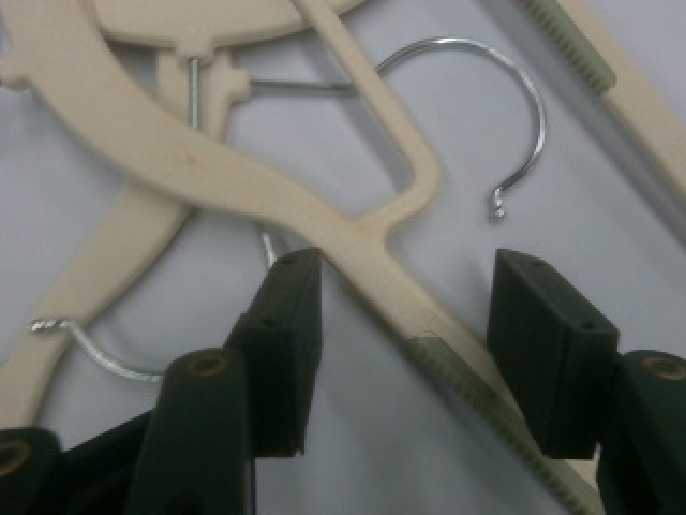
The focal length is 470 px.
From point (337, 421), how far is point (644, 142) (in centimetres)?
10.7

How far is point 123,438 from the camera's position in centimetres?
6.2

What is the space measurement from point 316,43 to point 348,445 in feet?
0.339

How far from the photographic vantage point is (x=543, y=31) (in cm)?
12.9

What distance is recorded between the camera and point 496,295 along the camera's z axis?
8.8cm

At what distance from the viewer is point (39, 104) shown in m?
0.123

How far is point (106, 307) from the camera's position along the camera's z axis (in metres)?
0.110

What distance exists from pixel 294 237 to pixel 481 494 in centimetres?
7.2

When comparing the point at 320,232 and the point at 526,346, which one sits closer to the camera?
the point at 526,346

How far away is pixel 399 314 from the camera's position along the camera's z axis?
106 mm

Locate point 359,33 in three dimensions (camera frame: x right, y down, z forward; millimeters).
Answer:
(5, -62, 128)

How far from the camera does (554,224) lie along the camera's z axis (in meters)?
0.116

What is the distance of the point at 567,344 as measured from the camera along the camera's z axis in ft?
0.213

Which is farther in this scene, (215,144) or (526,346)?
(215,144)

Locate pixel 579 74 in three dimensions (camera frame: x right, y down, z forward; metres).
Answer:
(0.066, -0.051, 0.125)

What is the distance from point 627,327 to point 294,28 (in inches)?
4.49

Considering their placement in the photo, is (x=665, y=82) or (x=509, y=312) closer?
(x=509, y=312)

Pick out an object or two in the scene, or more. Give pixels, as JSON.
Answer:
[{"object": "wire hook", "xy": [541, 119]}]
